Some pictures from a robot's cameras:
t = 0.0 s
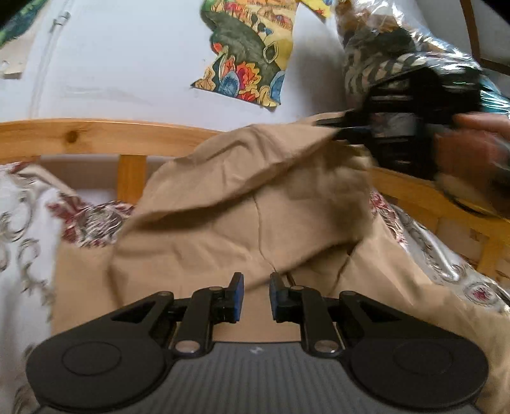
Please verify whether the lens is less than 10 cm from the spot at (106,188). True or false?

false

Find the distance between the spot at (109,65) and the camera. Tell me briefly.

Maybe 28.4 cm.

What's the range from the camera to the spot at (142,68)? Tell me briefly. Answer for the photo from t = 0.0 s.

The spot at (142,68) sits about 32.5 cm away.

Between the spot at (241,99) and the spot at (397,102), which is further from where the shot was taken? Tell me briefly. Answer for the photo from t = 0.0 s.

The spot at (241,99), by depth.

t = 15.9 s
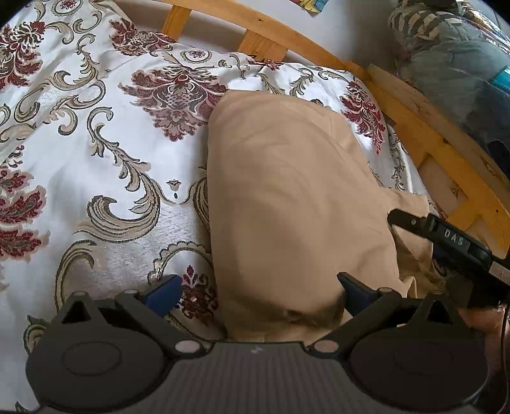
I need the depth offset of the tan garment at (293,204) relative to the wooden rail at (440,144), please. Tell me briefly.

About -25.1 cm.

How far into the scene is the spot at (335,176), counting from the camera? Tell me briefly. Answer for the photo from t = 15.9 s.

About 17.3 cm.

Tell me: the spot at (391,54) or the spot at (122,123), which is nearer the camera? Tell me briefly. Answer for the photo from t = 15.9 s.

Closer: the spot at (122,123)

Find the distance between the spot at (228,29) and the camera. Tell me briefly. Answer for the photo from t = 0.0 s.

About 38.4 cm.

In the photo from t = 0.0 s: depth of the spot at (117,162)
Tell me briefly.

The camera is 31.3 cm from the spot at (117,162).

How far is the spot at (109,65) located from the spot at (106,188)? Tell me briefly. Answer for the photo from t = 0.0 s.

About 22.2 cm.

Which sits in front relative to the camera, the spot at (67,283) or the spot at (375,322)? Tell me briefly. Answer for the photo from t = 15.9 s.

The spot at (375,322) is closest.

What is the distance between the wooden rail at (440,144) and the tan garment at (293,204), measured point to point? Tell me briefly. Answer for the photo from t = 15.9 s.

Estimated: 48.5 cm.

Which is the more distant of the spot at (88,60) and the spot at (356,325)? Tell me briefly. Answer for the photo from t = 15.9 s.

It's the spot at (88,60).

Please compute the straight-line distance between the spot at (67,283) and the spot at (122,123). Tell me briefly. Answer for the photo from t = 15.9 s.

~18.2 cm

